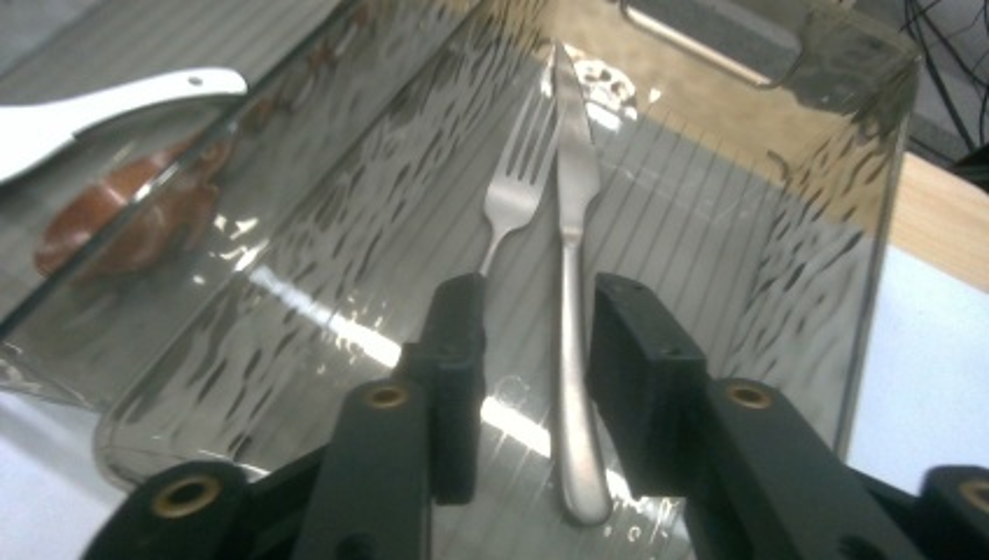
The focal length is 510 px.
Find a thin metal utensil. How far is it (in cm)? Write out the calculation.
Position in the image: (525, 157)
Endpoints: (493, 175), (541, 193)
Size in the image = sqrt((541 - 493)**2 + (193 - 175)**2) = 51 px
Physical size ~ 2.4 cm
Depth = focal length * physical size / size in the image = 510 * 2.4 / 51 = 24.0 cm
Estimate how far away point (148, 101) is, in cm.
20.5
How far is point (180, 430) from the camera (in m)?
0.132
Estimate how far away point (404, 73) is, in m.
0.221
